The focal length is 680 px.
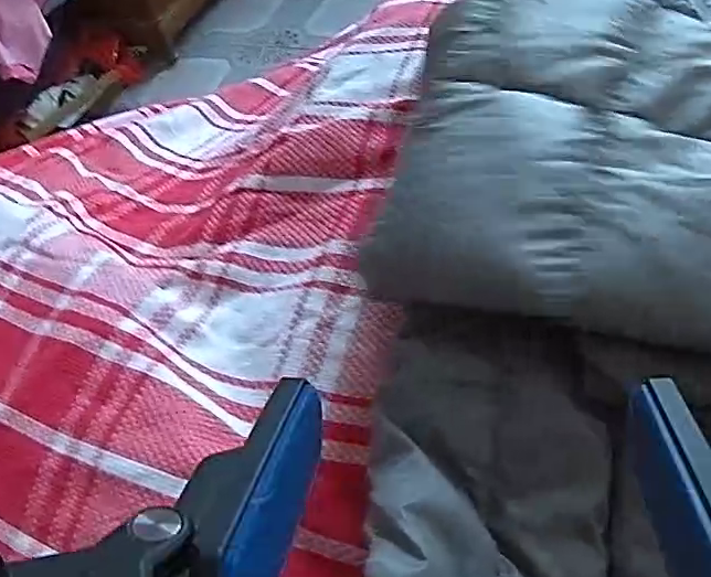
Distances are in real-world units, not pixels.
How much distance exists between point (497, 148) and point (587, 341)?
0.073 metres

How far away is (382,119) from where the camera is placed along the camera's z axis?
0.311 meters

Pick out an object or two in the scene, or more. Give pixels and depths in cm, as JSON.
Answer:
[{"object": "red plaid bed", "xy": [45, 295], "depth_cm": 27.0}]

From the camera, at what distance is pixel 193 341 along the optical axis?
0.852ft

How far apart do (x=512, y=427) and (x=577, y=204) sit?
0.071 metres

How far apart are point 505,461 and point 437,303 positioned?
57 millimetres

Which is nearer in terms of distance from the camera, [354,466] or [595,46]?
[354,466]

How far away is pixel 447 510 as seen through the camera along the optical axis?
0.172 meters

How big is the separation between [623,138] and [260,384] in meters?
0.154

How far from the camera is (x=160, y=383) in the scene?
0.775ft

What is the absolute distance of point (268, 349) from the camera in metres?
0.255

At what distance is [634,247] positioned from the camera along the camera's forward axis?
0.617ft

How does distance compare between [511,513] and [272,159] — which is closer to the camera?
[511,513]

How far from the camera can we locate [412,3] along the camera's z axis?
386 mm

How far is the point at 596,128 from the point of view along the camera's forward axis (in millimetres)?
219

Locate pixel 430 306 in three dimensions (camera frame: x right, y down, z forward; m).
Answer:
(0.024, 0.006, 0.219)

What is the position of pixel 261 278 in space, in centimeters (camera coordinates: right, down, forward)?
(-3.9, -0.4, 28.3)

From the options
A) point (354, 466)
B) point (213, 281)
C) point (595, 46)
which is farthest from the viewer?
point (213, 281)
